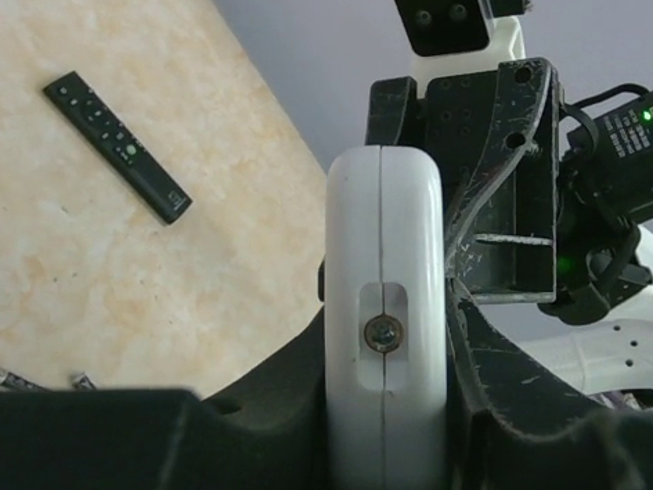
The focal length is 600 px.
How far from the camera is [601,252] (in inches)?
13.44

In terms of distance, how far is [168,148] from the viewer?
608 mm

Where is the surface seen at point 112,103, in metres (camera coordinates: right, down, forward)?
(-0.196, -0.132, 0.576)

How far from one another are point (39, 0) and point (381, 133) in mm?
439

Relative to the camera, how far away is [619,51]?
2.186ft

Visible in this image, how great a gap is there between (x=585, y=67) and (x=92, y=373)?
0.618m

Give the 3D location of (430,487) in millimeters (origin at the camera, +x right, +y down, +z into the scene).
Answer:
(15, 33, 83)

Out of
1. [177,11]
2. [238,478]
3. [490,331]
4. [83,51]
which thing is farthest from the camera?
[177,11]

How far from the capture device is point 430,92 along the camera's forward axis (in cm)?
27.1

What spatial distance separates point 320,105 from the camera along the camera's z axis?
0.841 meters

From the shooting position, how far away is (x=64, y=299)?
465mm

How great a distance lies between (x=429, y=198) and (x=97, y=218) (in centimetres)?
47.3

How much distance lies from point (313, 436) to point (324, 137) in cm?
80.7

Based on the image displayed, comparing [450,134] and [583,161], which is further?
[583,161]

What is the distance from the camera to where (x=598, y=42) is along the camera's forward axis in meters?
0.670

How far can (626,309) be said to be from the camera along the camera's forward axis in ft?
1.297

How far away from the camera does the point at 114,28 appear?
61.4cm

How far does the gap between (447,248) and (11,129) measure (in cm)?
41.2

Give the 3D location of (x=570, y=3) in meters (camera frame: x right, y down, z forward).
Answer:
(0.289, -0.286, 0.663)

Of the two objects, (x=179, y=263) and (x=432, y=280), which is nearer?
(x=432, y=280)

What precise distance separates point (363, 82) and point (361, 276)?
75.4 cm

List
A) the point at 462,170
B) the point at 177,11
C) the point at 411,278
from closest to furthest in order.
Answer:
1. the point at 411,278
2. the point at 462,170
3. the point at 177,11

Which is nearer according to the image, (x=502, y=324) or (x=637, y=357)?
(x=637, y=357)
